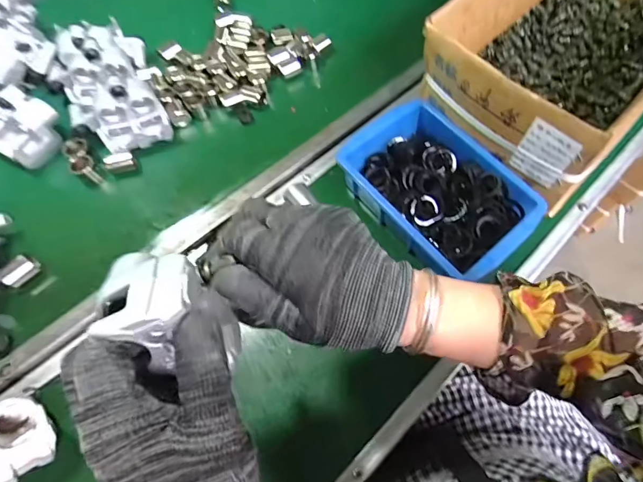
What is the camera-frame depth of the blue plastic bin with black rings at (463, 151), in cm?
47.4
